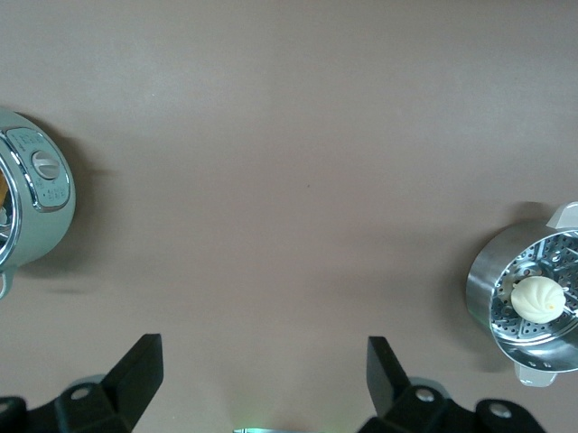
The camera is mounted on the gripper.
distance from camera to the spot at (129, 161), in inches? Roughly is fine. 22 inches.
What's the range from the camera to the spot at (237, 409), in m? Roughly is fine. 0.65 metres.
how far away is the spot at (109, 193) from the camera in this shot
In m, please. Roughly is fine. 0.56 metres.
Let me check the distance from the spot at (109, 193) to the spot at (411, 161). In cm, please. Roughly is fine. 49 centimetres.
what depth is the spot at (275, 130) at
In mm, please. 543 millimetres.
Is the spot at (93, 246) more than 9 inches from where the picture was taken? Yes.
